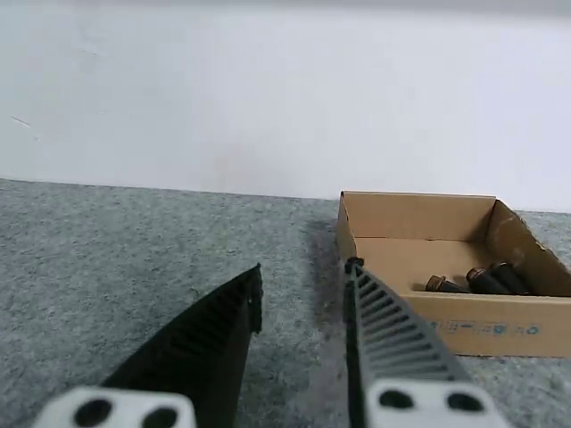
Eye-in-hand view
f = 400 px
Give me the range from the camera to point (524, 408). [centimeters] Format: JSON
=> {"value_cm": 24.2}
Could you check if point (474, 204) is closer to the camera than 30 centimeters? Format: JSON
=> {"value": false}
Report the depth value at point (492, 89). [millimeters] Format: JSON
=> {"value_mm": 408}
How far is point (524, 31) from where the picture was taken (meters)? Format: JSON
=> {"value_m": 0.381}
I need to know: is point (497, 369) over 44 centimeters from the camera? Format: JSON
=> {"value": false}
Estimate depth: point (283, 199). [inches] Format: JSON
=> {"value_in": 18.5}
